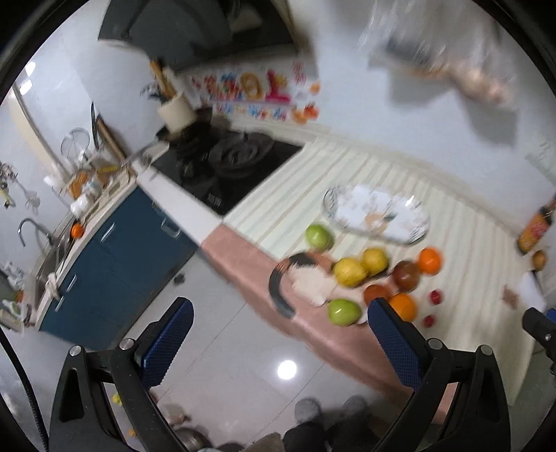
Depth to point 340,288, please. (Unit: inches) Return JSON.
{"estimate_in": 16.4}
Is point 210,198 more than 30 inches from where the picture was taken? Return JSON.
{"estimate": false}
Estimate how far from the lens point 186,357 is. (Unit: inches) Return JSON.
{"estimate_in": 42.3}
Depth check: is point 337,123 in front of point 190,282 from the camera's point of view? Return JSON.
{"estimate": true}
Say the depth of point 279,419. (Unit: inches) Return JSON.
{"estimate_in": 31.8}
